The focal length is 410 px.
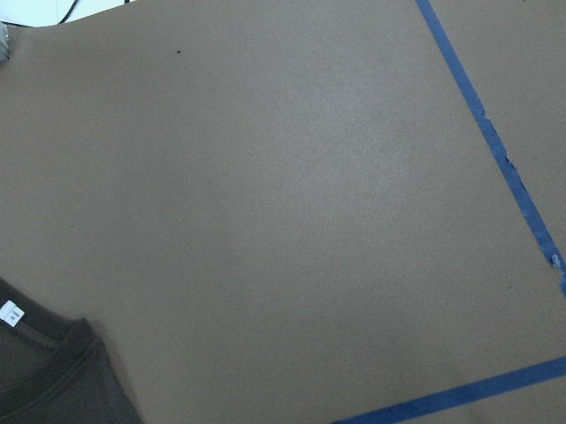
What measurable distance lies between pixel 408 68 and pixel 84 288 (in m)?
0.305

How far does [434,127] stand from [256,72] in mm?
154

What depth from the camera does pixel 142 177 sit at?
330 mm

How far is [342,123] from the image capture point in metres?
0.323

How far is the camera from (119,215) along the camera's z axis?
1.053 ft

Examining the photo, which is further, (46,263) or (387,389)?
(46,263)

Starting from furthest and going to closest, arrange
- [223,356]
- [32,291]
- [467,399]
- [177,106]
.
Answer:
[177,106] > [32,291] > [223,356] > [467,399]

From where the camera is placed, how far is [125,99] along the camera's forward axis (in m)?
0.359

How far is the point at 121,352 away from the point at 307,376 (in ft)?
0.426

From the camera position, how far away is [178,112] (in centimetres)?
34.7

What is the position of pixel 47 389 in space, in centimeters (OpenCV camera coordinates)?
(-16.4, 12.4, 28.1)

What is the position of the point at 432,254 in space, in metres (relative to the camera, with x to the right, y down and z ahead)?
(0.101, 0.030, 0.278)

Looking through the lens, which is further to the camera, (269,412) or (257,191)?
(257,191)

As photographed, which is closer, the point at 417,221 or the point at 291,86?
the point at 417,221

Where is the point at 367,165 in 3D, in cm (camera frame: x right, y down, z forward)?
(6.3, -3.4, 30.7)

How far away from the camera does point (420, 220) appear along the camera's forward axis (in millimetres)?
288

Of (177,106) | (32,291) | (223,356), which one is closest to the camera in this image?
(223,356)

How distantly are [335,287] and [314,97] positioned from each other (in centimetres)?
15.5

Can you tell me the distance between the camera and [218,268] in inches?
11.63

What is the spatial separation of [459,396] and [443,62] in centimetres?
24.7

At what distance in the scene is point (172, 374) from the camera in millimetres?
275

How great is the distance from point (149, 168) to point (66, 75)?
0.449ft

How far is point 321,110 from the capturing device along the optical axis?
329 mm
